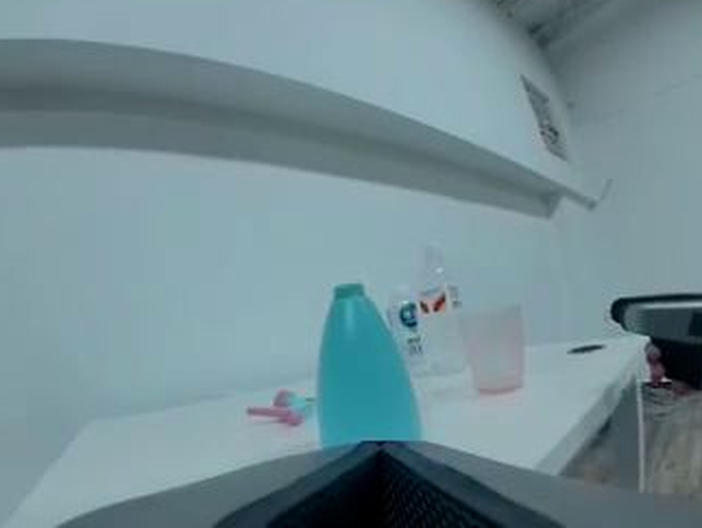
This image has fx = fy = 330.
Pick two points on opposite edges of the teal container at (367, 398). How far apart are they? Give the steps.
Physical size ≈ 6.3 cm
Edges: (320, 367), (402, 360)
Size in pixels = √((402 − 320)² + (367 − 360)²) = 82 px
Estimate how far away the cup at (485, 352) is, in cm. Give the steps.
Physical size ≈ 6.9 cm
Edges: (464, 355), (523, 347)
Size in pixels = √((523 − 464)² + (355 − 347)²) = 60 px
Distance from the camera = focal length × physical size ÷ size in pixels = 330 × 6.9 ÷ 60 = 38.0 cm
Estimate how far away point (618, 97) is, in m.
2.015
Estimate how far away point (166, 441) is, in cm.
33.7
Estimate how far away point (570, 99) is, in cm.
230.6
